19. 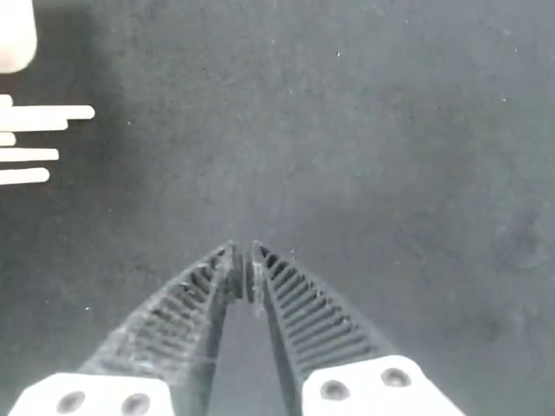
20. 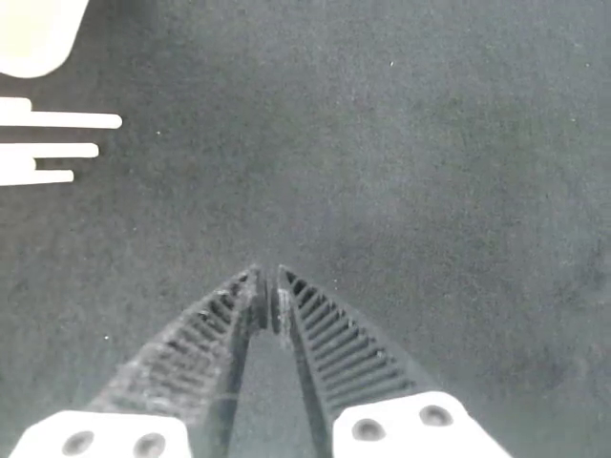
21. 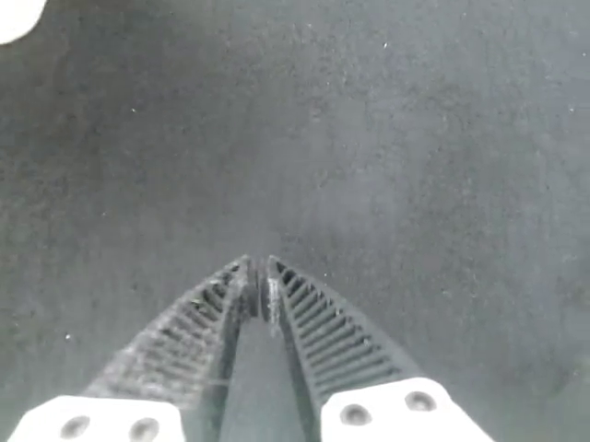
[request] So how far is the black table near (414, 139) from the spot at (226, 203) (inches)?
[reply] 3.5
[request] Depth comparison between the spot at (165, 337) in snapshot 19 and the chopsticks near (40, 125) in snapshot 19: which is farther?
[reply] chopsticks near (40, 125) in snapshot 19
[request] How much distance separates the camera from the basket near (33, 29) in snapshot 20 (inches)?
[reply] 7.2
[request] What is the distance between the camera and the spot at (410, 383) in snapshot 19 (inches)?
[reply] 3.1
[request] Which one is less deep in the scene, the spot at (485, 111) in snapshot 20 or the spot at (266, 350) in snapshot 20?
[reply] spot at (266, 350) in snapshot 20
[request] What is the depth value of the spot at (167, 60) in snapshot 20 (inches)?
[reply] 7.6
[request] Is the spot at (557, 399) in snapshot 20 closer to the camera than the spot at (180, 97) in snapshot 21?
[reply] Nope.
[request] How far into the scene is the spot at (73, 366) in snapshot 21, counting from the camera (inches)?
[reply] 5.8
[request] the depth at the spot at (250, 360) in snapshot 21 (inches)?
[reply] 6.2
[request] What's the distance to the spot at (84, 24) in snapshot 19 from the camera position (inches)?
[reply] 7.6
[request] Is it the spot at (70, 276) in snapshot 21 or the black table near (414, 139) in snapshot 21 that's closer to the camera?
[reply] spot at (70, 276) in snapshot 21
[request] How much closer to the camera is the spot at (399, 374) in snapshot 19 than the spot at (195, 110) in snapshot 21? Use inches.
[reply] 3.5
